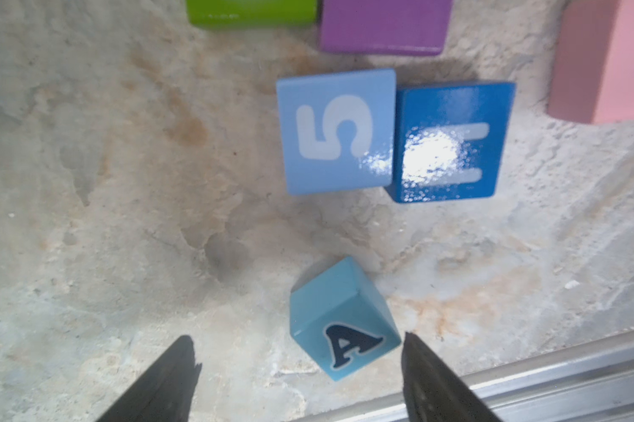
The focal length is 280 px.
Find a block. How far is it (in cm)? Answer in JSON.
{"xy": [341, 321], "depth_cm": 9.1}
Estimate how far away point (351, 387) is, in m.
0.128
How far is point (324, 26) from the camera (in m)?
0.064
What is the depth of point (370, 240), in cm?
10.1
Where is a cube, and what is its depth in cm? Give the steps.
Position in the image: (451, 117)
Endpoints: (396, 135), (502, 148)
Size in the image = sqrt((502 - 396)^2 + (148 - 135)^2) = 107 px
True size ≈ 2.9 cm
Distance = focal length * true size / size in the image = 280 * 2.9 / 107 = 7.6 cm
